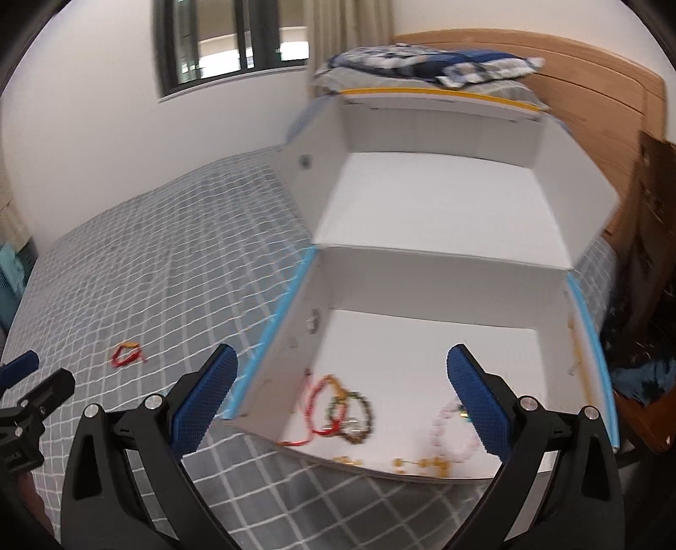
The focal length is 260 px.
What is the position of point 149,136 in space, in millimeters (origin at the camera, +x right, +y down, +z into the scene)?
(-836, -594, 754)

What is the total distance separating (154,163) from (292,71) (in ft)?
2.44

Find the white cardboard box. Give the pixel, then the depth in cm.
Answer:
[423, 347], 32.3 cm

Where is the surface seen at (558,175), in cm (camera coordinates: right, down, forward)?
(30.7, -14.3, 25.9)

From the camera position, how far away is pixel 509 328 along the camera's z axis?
32.1 centimetres

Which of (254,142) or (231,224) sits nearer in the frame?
(231,224)

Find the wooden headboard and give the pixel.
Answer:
(592, 110)

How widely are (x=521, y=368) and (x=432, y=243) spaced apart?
211 mm

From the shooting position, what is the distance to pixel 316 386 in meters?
0.30

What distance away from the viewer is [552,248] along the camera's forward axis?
25.3cm

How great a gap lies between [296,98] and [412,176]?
3.206ft

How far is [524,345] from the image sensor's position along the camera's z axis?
11.63 inches

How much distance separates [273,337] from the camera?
22.8 centimetres

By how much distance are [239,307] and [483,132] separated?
49.8cm

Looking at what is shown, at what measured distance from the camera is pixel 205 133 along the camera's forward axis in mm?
890

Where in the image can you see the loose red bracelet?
(127, 354)

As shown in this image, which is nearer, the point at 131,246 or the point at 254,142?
the point at 131,246

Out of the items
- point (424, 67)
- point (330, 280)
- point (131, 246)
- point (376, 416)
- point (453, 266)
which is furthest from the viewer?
point (131, 246)

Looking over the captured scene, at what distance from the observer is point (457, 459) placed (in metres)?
0.21

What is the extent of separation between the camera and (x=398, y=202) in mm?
333
